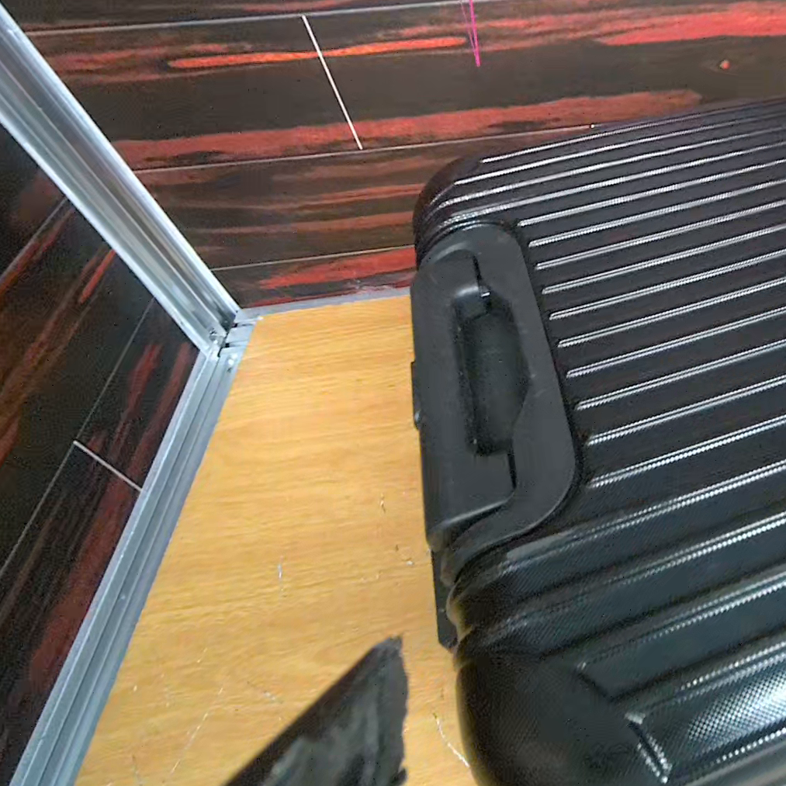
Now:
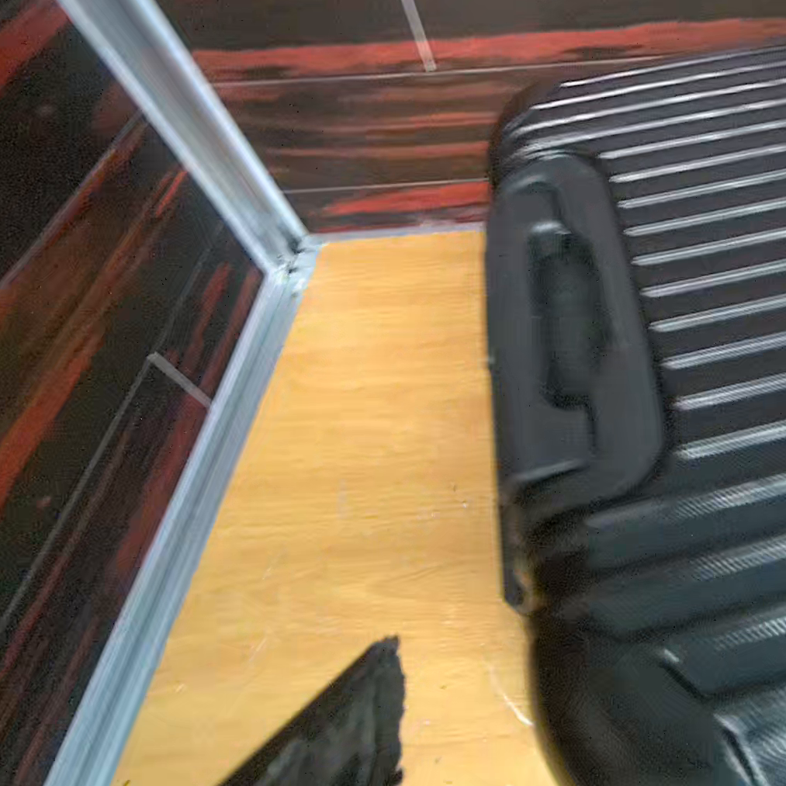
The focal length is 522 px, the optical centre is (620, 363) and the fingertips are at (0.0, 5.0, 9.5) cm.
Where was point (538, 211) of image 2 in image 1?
[460, 276]
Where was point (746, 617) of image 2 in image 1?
[650, 621]
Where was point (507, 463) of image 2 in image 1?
[436, 512]
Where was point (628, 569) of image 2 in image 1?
[546, 592]
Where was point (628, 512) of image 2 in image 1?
[545, 541]
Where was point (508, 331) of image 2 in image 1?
[435, 388]
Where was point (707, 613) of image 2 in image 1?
[616, 623]
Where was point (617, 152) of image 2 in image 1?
[532, 219]
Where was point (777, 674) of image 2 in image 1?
[678, 669]
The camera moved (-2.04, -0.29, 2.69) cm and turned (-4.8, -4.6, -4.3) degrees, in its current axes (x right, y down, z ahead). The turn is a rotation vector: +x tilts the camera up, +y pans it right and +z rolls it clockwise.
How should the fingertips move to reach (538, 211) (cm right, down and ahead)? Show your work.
In image 1: (460, 276)
Lens distortion: small
Without the rotation = (460, 276) rotated by (4.8, 4.6, 4.3) degrees = (511, 222)
Disparity in x = 511 − 538 = -27 px
Pixels from centre = 511 − 620 = -109 px
Depth = (focal length × move right − pixels from centre × move ahead) ÷ disparity = (522 × (-2.04) − (-109) × 2.69) ÷ (-27) = (-1064.88 − (-293.21)) ÷ (-27) = -771.67 ÷ (-27) = 28.6 cm
Right of the camera ≈ -4.5 cm
Down from the camera ≈ -7.9 cm
Offset = (right, down, depth) − fingertips = (-4.5, -7.9, 28.6) − (0.0, 5.0, 9.5) = (-4.5, -12.9, 19.1) cm
Between the fingers? no
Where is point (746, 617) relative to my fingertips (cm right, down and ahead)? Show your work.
In image 1: (650, 621)
Lens distortion: small
Without the rotation = (650, 621) rotated by (4.8, 4.6, 4.3) degrees = (673, 573)
Disparity in x = 673 − 746 = -73 px
Pixels from centre = 673 − 620 = 53 px
Depth = (focal length × move right − pixels from centre × move ahead) ÷ disparity = (522 × (-2.04) − 53 × 2.69) ÷ (-73) = (-1064.88 − 142.57) ÷ (-73) = -1207.45 ÷ (-73) = 16.5 cm
Right of the camera ≈ 4.0 cm
Down from the camera ≈ 7.5 cm
Offset = (right, down, depth) − fingertips = (4.0, 7.5, 16.5) − (0.0, 5.0, 9.5) = (4.0, 2.5, 7.0) cm
Between the fingers? no
